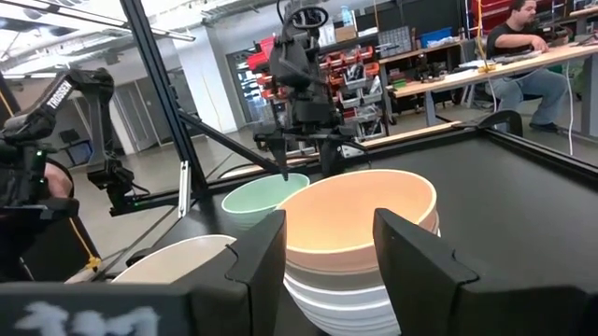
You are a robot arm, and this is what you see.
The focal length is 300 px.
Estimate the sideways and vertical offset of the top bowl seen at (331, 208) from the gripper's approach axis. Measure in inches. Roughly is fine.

The gripper should go 1 in right and 4 in down.

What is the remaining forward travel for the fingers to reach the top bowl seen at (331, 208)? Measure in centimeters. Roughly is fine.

21 cm ahead.

